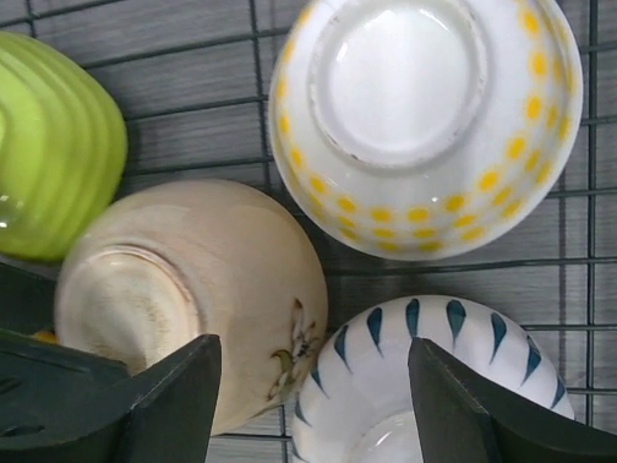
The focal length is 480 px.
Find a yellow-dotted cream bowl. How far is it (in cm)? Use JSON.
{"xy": [424, 121], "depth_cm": 14.3}
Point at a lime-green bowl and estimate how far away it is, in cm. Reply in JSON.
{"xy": [27, 135], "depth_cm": 19.0}
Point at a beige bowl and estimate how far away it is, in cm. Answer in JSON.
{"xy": [185, 260], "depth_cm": 16.2}
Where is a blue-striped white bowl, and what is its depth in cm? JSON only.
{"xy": [359, 462], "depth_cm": 15.8}
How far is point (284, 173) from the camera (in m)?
0.178
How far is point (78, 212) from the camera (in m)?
0.219
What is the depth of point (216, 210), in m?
0.176
